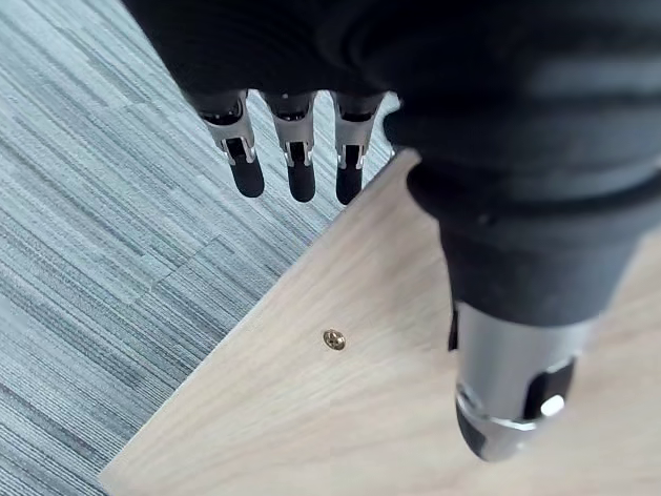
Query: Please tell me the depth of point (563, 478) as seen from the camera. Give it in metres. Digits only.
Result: 0.092
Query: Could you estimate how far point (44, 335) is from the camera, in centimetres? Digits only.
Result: 56.3
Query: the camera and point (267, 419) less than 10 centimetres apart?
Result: nope
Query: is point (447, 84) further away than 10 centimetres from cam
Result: nope
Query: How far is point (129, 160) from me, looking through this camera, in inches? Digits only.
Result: 35.1
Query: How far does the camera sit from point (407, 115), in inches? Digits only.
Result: 2.3
